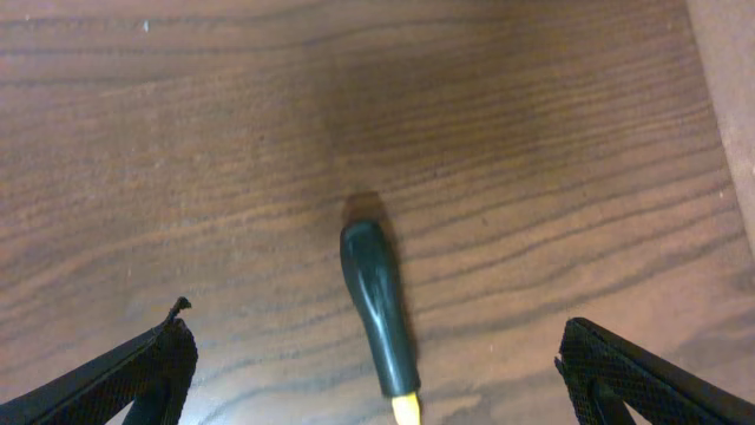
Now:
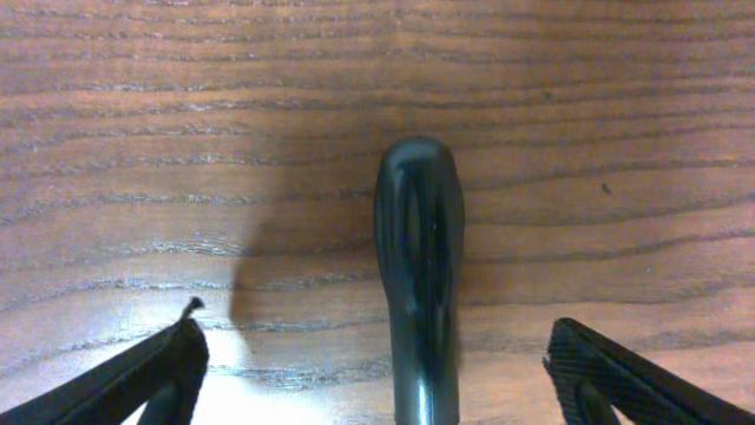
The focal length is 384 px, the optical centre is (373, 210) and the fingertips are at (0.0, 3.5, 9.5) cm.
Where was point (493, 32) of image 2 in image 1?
[394, 144]
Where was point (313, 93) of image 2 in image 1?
[291, 204]
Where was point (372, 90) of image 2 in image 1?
[327, 194]
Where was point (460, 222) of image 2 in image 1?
[393, 265]
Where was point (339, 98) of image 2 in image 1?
[308, 204]
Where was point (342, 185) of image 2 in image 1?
[320, 255]
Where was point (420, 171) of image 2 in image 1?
[362, 240]
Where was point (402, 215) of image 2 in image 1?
[358, 267]
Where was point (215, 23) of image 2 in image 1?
[225, 174]
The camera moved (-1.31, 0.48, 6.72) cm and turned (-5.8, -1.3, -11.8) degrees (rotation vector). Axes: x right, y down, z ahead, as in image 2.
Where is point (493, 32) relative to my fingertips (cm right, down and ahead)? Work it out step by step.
Same point in image 1: (394, 144)
Lens distortion: small
Corrected for the turn = (394, 144) rotated by (5.8, 1.3, 11.8) degrees = (421, 110)
Disparity in y = 110 − 32 = 78 px
Pixels from centre = 110 − 210 = -100 px
Depth = (focal length × move down − pixels from centre × move ahead) ÷ disparity = (384 × 0.48 − (-100) × 6.72) ÷ 78 = (184.32 − (-672)) ÷ 78 = 856.32 ÷ 78 = 11.0 cm
Right of the camera = (x − centre x) × depth ÷ focal length = (493 − 373) × 11.0 ÷ 384 = 3.4 cm
Down from the camera = (y − centre y) × depth ÷ focal length = (32 − 210) × 11.0 ÷ 384 = -5.1 cm
From the fingertips = (right, down, depth) − fingertips = (3.4, -5.1, 11.0) − (0.0, 3.5, 9.5) = (3.4, -8.6, 1.5) cm
Would the fingertips close on that exact spot? no
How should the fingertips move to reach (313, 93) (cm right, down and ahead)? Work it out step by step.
Same point in image 1: (291, 204)
Lens distortion: small
Corrected for the turn = (291, 204) rotated by (5.8, 1.3, 11.8) degrees = (306, 149)
Disparity in y = 149 − 93 = 56 px
Pixels from centre = 149 − 210 = -61 px
Depth = (focal length × move down − pixels from centre × move ahead) ÷ disparity = (384 × 0.48 − (-61) × 6.72) ÷ 56 = (184.32 − (-409.92)) ÷ 56 = 594.24 ÷ 56 = 10.6 cm
Right of the camera = (x − centre x) × depth ÷ focal length = (313 − 373) × 10.6 ÷ 384 = -1.7 cm
Down from the camera = (y − centre y) × depth ÷ focal length = (93 − 210) × 10.6 ÷ 384 = -3.2 cm
From the fingertips = (right, down, depth) − fingertips = (-1.7, -3.2, 10.6) − (0.0, 3.5, 9.5) = (-1.7, -6.7, 1.1) cm
Would the fingertips close on that exact spot? no
